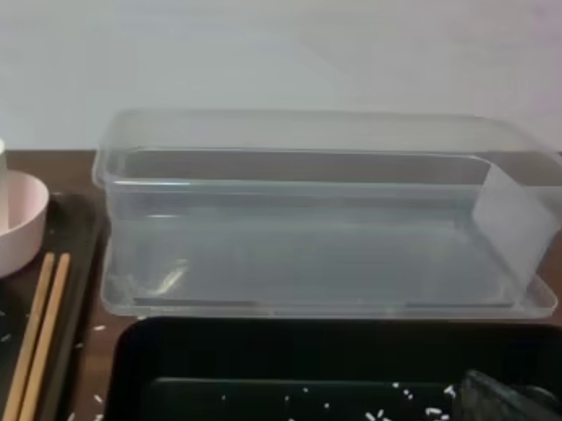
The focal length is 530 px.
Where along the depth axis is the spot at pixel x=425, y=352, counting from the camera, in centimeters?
About 32.5 centimeters from the camera.

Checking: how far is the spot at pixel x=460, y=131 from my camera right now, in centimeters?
About 49.7 centimeters from the camera.

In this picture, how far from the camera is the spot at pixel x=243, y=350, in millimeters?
It's about 307 millimeters away.

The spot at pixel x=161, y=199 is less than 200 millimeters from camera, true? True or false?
false

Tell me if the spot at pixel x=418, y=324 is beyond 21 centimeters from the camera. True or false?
true

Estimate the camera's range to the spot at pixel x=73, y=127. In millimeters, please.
Its depth is about 579 millimeters.

